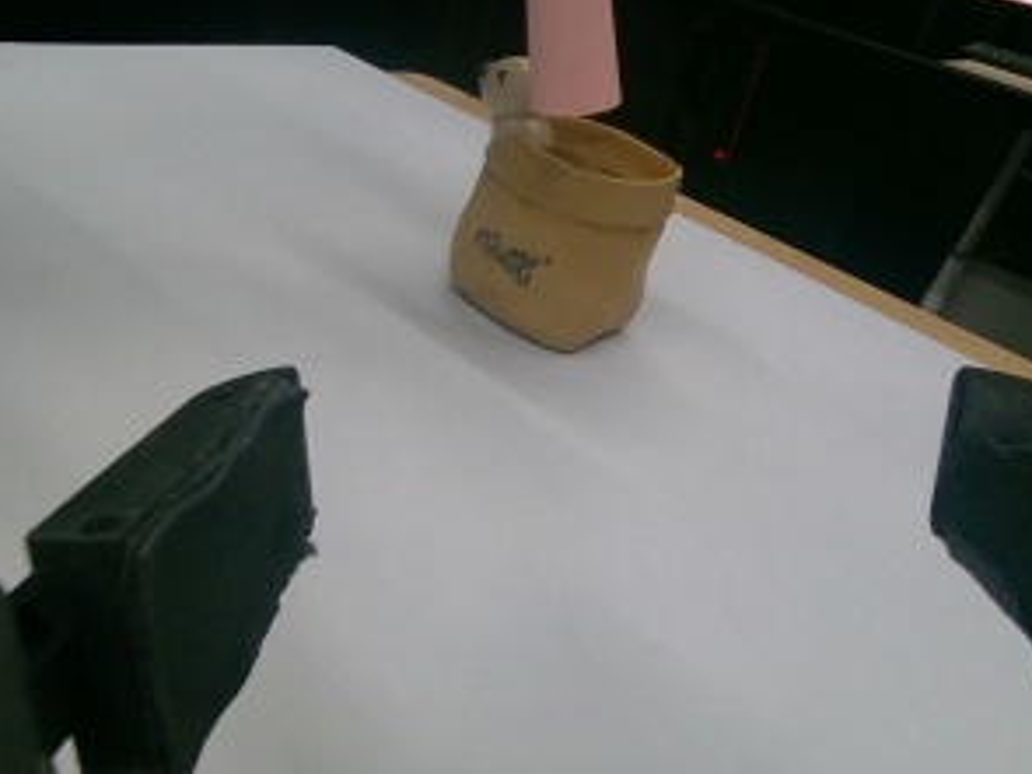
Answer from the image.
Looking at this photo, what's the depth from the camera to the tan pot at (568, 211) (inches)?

11.2 inches.

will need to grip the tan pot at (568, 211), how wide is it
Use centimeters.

7.5 centimeters.

